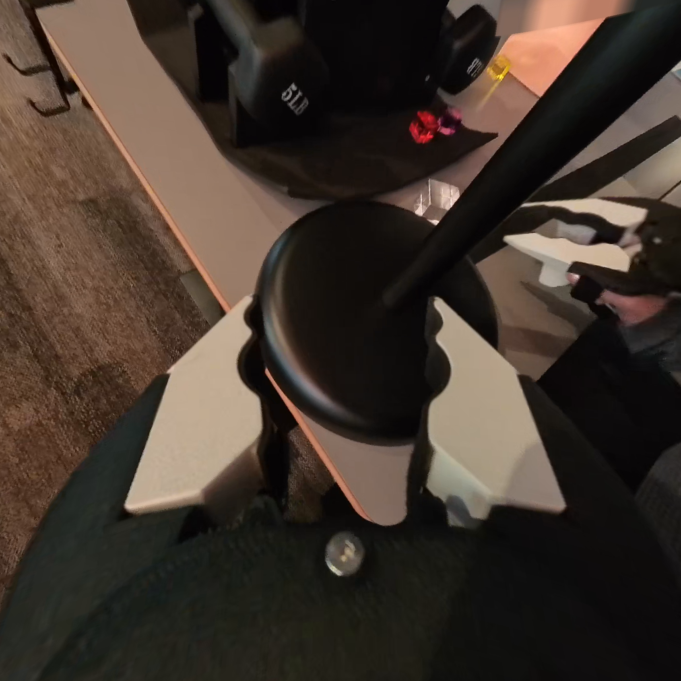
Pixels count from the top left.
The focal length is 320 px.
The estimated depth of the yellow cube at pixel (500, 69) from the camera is 0.54 m.
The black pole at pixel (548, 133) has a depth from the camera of 0.13 m.
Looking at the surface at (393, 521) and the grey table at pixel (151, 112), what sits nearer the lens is the surface at (393, 521).
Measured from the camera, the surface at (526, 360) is 0.35 m away.
